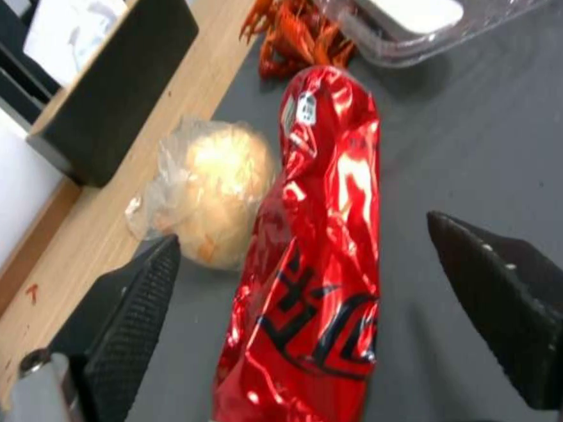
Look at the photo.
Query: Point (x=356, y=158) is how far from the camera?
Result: Around 133 mm
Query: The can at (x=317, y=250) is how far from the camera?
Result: Around 119 mm
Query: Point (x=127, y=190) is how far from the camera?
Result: Around 327 mm
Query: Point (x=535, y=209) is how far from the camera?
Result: Around 129 mm
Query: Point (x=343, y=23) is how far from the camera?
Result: Around 194 mm
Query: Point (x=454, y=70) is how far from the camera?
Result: Around 180 mm
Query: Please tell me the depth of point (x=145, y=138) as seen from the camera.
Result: Around 360 mm
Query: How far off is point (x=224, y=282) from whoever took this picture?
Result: Around 198 mm
